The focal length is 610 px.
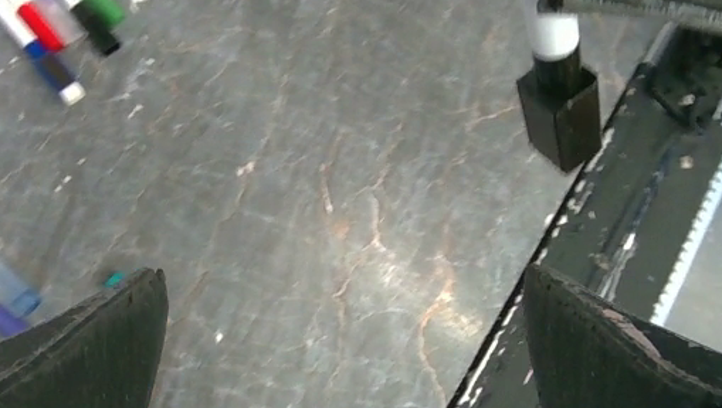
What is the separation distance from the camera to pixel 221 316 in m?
0.384

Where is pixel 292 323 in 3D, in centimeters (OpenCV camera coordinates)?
(-4.5, 7.8, 39.9)

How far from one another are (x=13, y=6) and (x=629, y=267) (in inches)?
18.80

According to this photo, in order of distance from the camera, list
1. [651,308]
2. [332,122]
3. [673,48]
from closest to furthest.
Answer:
[332,122]
[651,308]
[673,48]

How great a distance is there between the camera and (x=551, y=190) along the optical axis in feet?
1.591

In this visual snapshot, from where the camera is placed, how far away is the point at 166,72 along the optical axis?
38.9cm

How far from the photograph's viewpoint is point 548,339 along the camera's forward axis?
5.05 inches

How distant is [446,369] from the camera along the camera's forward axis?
434 mm

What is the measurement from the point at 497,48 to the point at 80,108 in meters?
0.307

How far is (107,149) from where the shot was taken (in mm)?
371

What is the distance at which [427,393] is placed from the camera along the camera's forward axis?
42.7 centimetres

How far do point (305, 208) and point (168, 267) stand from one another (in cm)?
9.6

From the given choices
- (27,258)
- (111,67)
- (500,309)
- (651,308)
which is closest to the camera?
(27,258)

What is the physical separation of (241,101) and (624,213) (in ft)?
1.055

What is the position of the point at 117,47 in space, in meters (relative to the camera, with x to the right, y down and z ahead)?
(-0.151, -0.097, 0.374)

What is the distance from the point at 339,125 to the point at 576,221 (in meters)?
0.208

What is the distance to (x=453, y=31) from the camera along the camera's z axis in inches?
18.51

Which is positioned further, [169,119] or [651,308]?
[651,308]

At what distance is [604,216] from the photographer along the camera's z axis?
500mm

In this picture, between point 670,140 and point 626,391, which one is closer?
point 626,391

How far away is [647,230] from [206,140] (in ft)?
1.190

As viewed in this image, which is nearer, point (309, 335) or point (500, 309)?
point (309, 335)

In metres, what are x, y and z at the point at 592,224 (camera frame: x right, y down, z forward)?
(0.185, 0.016, 0.494)
